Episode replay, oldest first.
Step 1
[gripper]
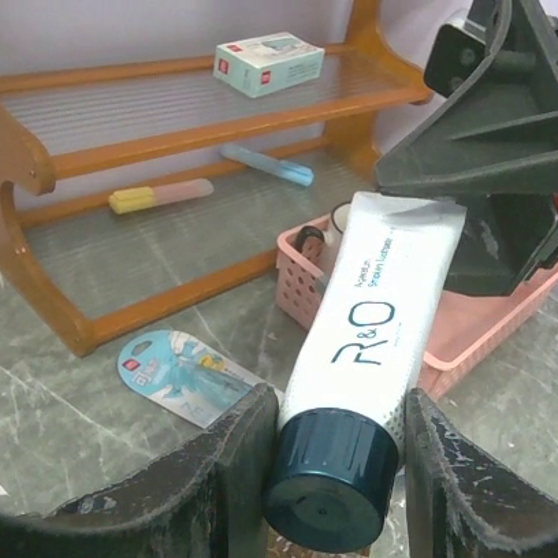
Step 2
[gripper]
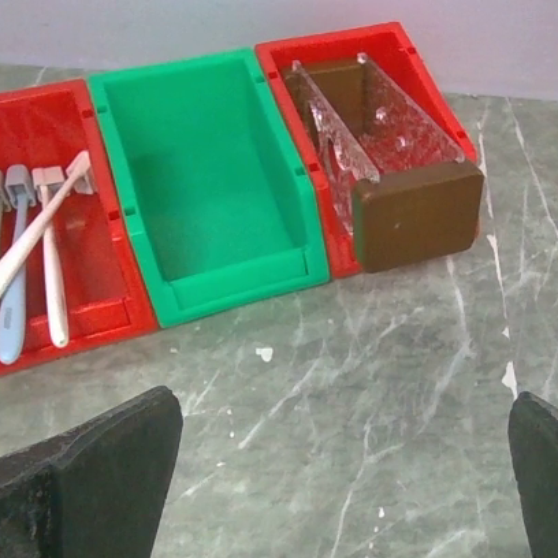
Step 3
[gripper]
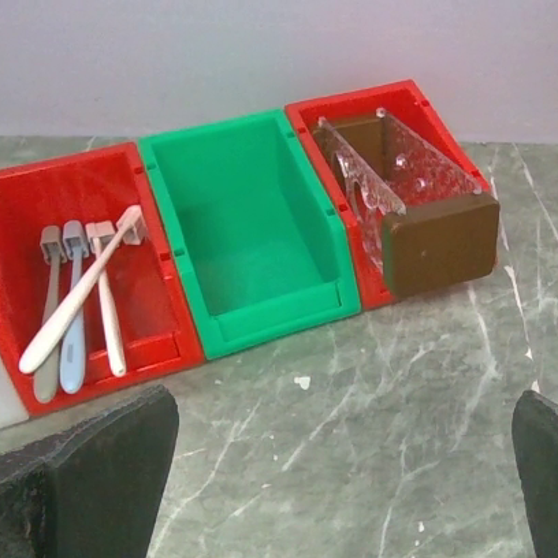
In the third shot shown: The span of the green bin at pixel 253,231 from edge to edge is 11.8 cm.
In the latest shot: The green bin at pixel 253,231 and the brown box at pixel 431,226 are 19.8 cm apart.
